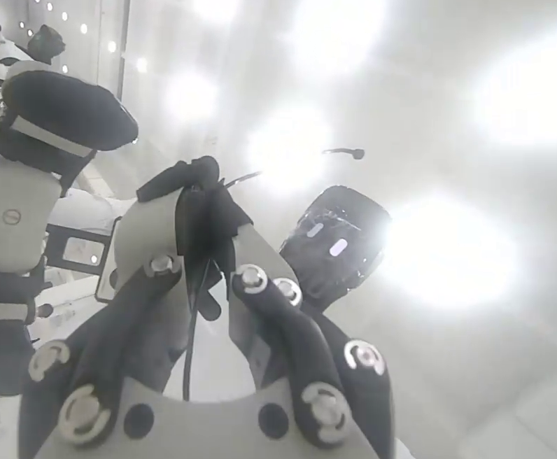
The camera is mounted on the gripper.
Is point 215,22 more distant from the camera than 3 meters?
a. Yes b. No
a

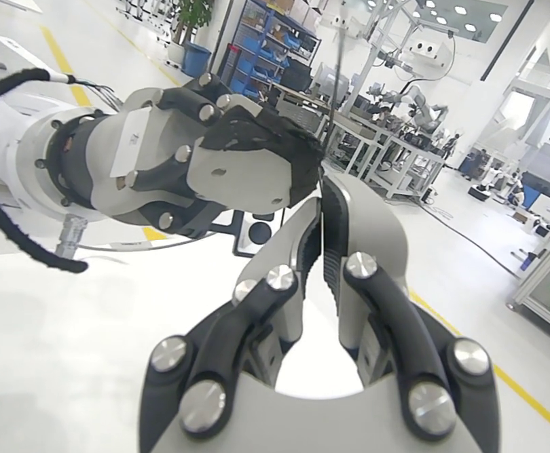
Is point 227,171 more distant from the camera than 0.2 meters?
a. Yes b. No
b

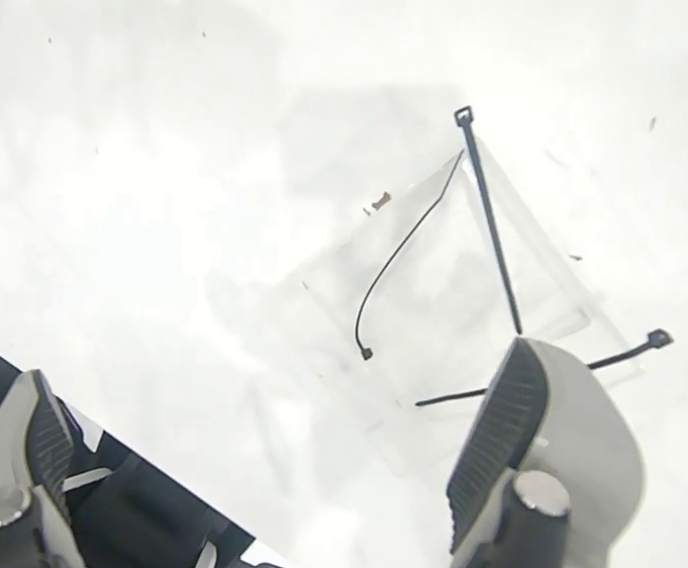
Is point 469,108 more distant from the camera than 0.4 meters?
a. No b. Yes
a

